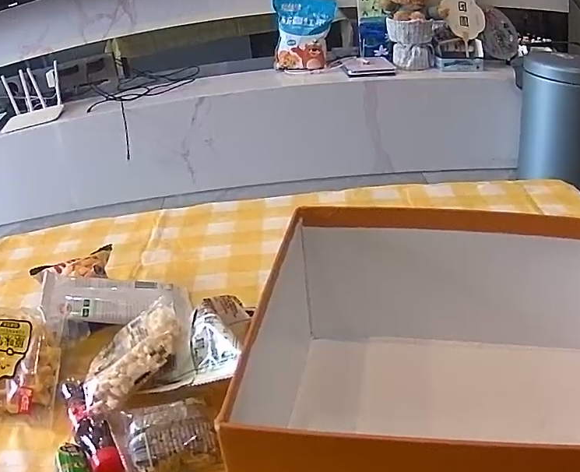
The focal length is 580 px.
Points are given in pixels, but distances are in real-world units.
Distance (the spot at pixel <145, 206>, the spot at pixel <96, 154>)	22 centimeters
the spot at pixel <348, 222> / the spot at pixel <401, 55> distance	143 centimeters
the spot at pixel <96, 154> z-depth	165 centimeters
